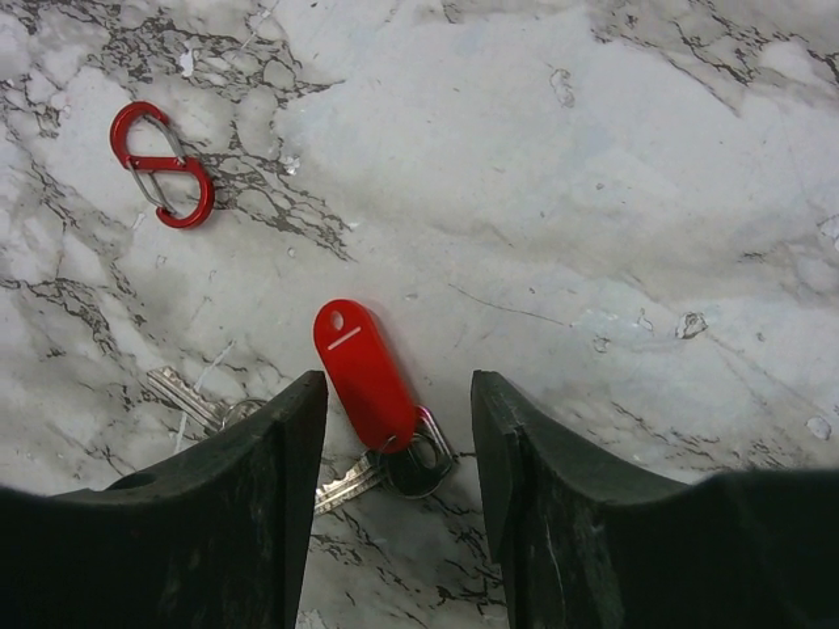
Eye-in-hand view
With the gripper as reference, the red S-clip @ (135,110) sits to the left.
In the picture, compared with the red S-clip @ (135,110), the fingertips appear lower.
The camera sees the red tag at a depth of 15.3 centimeters.
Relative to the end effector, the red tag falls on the left.
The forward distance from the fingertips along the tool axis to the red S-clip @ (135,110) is 8.7 centimeters.
